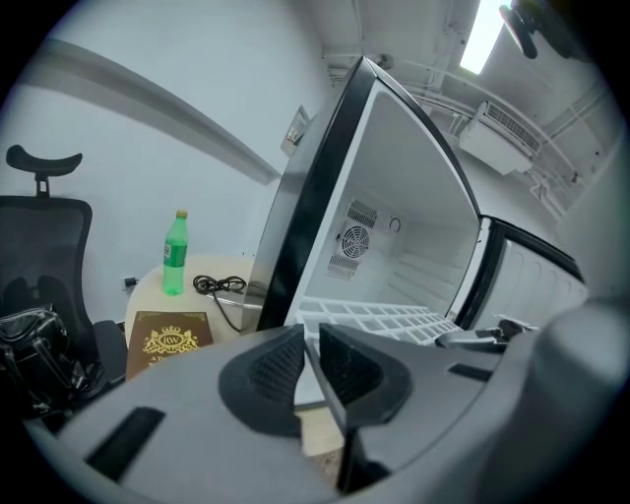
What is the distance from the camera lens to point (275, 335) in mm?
83

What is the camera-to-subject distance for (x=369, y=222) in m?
0.374

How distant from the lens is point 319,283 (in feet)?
1.211

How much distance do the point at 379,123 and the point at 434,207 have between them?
0.816ft

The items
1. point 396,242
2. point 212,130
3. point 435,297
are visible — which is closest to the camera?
point 435,297

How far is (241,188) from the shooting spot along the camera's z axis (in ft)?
4.030

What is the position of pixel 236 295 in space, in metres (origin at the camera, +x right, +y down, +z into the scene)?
(-0.258, 0.158, 0.455)

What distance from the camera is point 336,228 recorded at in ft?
1.140

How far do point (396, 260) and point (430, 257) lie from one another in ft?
0.355

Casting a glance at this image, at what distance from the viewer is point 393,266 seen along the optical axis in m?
0.430

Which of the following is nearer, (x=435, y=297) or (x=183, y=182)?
(x=435, y=297)

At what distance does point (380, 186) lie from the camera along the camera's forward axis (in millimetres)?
307

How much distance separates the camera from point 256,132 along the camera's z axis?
0.931 metres

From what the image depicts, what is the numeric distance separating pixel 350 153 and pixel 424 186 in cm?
22.5

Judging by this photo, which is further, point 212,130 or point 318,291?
point 212,130

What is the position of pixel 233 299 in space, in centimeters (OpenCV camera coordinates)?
(-25.5, 16.3, 43.0)

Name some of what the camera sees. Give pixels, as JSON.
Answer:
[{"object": "grid", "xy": [385, 320]}]
